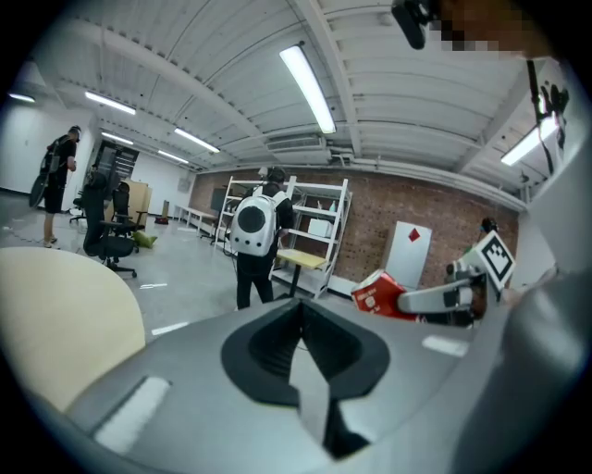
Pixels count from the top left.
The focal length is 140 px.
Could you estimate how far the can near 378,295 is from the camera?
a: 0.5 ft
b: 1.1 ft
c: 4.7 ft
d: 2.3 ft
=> a
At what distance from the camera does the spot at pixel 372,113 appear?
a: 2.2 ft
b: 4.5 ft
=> b
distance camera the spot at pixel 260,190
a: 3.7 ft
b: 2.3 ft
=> a
